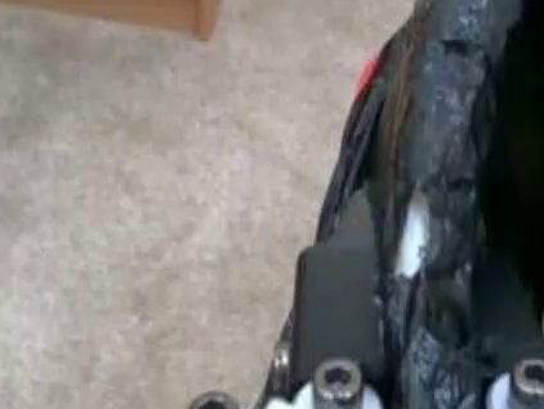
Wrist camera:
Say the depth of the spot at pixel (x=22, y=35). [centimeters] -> 77.0 centimeters
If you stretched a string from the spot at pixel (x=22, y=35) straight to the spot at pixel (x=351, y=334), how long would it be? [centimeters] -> 75.2 centimeters
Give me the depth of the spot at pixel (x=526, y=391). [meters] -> 0.085 meters
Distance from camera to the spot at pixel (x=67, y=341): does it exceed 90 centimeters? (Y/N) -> N
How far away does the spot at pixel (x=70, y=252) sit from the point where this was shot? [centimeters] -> 56.4 centimeters
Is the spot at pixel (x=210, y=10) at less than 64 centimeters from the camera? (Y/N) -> N
